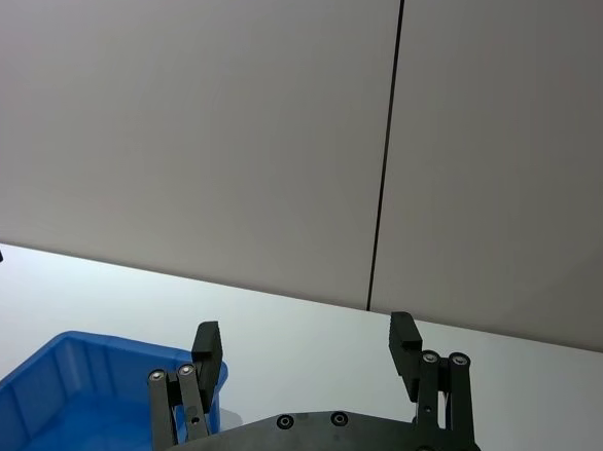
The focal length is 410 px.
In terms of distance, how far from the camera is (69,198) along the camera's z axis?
0.665 meters

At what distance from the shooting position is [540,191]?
463mm

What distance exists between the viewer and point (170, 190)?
1.982 feet

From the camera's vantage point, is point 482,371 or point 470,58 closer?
point 470,58

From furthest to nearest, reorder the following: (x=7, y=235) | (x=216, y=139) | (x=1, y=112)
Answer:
(x=7, y=235) > (x=1, y=112) > (x=216, y=139)

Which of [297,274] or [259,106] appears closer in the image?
[259,106]

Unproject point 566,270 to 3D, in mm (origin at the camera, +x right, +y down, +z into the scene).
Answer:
(316, 54, 487)

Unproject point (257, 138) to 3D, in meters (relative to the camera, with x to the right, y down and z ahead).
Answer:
(-0.058, -0.116, 0.536)

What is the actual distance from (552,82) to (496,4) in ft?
0.324

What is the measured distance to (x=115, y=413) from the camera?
39.2cm

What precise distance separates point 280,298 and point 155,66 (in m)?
0.366

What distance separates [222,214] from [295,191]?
121mm

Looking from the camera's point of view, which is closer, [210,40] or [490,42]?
[490,42]

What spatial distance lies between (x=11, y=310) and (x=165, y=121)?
335mm

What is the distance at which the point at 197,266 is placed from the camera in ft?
2.105

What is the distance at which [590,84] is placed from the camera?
414mm

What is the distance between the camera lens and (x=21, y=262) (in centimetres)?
66.0

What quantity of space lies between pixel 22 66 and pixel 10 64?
0.021 meters

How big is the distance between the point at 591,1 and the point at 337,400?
1.528 feet

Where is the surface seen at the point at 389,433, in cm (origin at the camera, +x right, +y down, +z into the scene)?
(2.2, 5.1, 9.9)

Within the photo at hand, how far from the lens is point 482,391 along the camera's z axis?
17.32 inches

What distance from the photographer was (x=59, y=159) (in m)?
0.640

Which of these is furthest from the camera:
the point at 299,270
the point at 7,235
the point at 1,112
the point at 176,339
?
the point at 7,235
